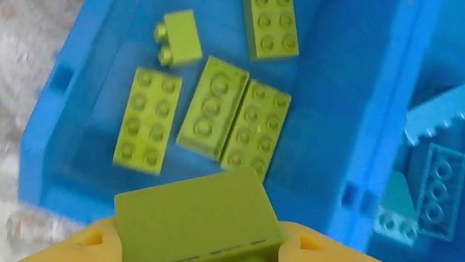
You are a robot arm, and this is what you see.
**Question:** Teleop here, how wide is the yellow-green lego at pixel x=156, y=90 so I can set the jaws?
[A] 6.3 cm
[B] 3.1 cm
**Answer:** [B] 3.1 cm

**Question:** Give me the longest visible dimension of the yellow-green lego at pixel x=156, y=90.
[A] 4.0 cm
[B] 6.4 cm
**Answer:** [B] 6.4 cm

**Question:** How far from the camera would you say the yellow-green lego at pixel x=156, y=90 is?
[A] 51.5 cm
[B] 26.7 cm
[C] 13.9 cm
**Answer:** [B] 26.7 cm

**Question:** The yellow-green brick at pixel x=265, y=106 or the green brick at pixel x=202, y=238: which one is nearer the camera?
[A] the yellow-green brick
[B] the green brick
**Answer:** [B] the green brick

